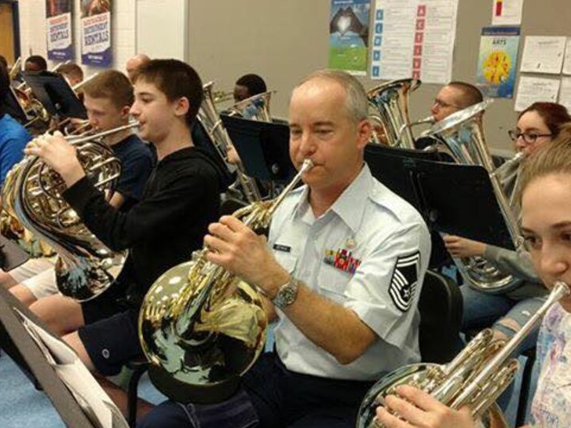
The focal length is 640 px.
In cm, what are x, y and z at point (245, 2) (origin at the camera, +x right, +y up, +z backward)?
(-36, 194, -593)

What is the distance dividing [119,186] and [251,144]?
73 centimetres

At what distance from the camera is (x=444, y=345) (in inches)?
70.8

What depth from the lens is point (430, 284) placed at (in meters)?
1.85

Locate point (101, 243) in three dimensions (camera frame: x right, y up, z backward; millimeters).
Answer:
(-716, -114, -2548)

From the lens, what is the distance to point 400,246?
1.63 metres

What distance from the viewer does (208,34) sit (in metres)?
6.43

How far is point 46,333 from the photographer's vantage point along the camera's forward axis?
1.06m

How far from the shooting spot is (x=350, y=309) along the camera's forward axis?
1.58m

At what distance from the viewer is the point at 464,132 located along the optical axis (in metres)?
2.62

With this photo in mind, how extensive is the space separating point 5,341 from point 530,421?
3.22 ft

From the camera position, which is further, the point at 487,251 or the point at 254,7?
the point at 254,7

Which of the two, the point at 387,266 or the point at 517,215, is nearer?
the point at 387,266

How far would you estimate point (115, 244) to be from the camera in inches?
90.9

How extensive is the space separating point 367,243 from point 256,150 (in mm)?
1667

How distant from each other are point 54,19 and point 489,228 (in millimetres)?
8302

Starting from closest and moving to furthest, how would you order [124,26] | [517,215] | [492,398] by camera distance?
[492,398] → [517,215] → [124,26]

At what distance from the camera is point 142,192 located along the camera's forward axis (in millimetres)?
2739

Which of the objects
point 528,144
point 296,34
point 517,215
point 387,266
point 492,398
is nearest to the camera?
point 492,398

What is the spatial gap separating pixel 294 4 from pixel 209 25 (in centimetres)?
131

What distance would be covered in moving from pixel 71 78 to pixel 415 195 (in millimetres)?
5106

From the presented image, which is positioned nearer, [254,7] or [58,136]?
[58,136]

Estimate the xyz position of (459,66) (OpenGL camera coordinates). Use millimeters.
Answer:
(1173, 993, -4280)
